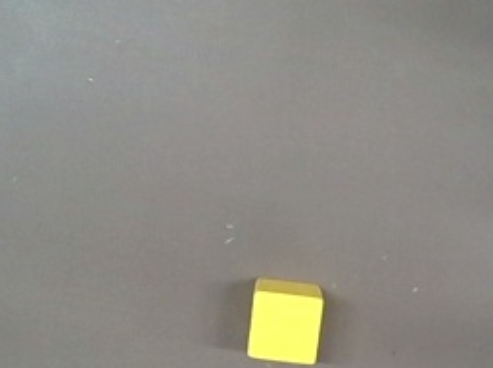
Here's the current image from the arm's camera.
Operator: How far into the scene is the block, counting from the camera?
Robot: 0.53 meters
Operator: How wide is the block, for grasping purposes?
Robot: 0.05 meters
